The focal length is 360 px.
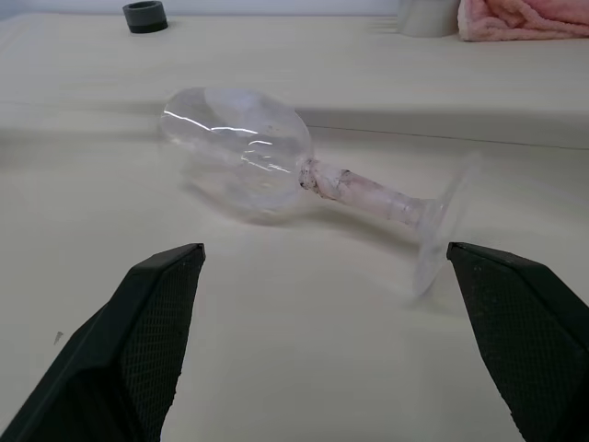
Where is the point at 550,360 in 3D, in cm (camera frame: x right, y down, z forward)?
(4.7, 2.4, 6.3)

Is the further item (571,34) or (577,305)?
(571,34)

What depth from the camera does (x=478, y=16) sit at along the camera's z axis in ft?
1.518

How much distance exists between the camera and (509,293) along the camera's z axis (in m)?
0.075

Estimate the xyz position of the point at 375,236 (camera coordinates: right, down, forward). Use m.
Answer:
(0.053, 0.008, 0.213)

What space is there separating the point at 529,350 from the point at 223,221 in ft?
0.619

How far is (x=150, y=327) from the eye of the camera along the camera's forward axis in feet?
0.217

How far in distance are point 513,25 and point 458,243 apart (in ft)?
1.661

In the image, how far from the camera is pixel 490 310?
0.268ft

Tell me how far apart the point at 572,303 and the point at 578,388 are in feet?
0.050

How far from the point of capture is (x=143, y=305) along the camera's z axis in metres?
0.065

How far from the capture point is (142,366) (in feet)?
0.206

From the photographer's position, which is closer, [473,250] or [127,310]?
[127,310]

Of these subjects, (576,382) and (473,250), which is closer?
(576,382)

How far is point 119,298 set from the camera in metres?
0.067

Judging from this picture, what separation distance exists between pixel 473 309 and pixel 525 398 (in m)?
0.024

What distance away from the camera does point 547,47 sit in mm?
456

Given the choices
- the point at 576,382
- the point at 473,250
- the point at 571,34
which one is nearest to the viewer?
the point at 576,382

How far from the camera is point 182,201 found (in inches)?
9.90

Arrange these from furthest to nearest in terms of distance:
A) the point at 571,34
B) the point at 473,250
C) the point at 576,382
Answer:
the point at 571,34
the point at 473,250
the point at 576,382

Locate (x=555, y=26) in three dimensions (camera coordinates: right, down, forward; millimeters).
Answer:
(342, -248, 453)
